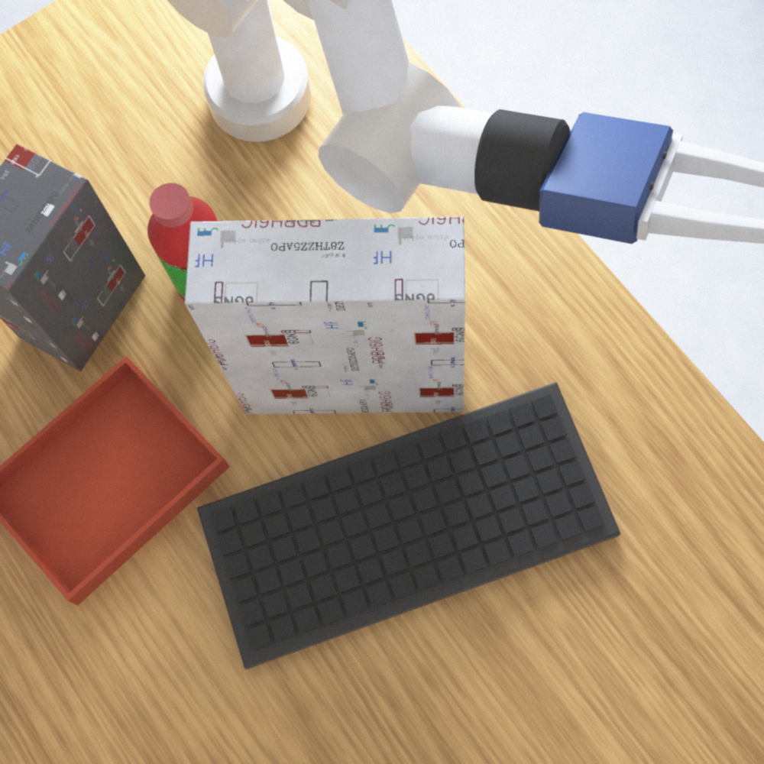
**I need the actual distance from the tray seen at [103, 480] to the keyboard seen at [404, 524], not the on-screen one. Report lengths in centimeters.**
24.5

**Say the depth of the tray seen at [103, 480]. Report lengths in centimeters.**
93.4

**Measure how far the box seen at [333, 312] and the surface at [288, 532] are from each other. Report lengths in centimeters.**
22.6

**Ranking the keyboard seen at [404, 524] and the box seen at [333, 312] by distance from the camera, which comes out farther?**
keyboard

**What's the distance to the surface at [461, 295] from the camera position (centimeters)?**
72.2

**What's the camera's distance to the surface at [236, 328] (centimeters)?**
77.2

